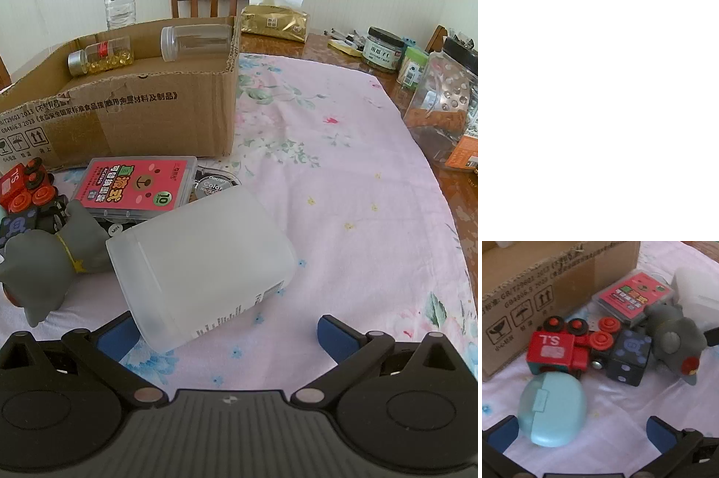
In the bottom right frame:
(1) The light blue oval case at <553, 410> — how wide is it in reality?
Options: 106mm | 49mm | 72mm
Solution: 49mm
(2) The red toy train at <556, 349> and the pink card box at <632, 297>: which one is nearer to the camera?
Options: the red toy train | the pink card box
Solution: the red toy train
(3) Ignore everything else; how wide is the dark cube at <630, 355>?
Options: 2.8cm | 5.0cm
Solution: 2.8cm
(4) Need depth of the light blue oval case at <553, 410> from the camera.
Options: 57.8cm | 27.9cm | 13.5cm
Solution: 13.5cm
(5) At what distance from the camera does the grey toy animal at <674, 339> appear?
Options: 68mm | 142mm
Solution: 142mm
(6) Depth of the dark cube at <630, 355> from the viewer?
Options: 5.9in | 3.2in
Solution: 5.9in
